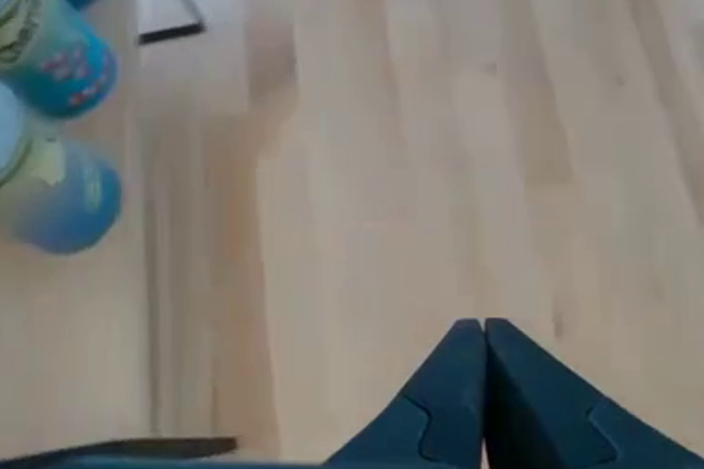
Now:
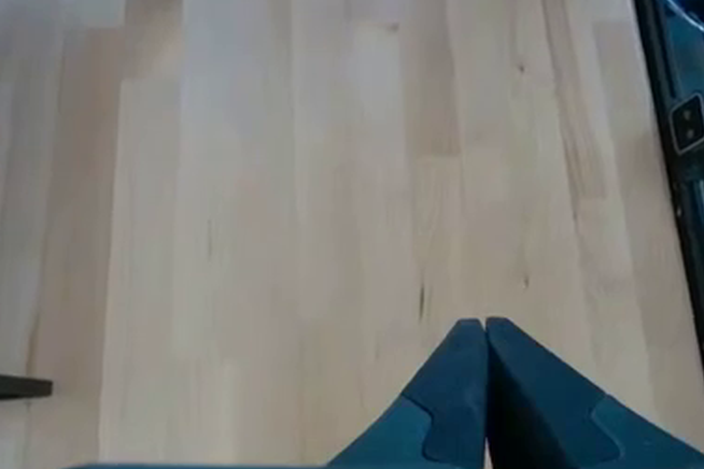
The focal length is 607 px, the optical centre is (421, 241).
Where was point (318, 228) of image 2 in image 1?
[450, 269]
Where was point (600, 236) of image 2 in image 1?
out of view
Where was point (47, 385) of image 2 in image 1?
[232, 442]
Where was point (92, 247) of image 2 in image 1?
[253, 312]
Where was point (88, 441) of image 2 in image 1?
out of view
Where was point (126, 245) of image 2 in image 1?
[281, 307]
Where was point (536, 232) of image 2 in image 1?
[663, 244]
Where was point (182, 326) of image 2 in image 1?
[340, 375]
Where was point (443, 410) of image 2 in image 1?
on the gripper
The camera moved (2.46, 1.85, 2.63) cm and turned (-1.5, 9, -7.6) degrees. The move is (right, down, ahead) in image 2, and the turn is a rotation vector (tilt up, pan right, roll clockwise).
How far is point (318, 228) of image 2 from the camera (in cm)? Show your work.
Match in image 1: (450, 269)
Lens distortion: small
Without the rotation = (450, 269) rotated by (1.5, -9, 7.6) degrees = (352, 250)
Parallax in x = 352 − 318 = 34 px
Pixels from centre = 352 − 421 = -69 px
Depth = (focal length × move right − pixels from centre × move ahead) / parallax = (607 × 2.46 − (-69) × 2.63) / 34 = (1493.22 − (-181.47)) / 34 = 1674.69 / 34 = 49.3 cm
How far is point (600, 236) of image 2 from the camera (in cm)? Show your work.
Match in image 1: out of view, so can't triangulate
Depth ≈ 52.6 cm
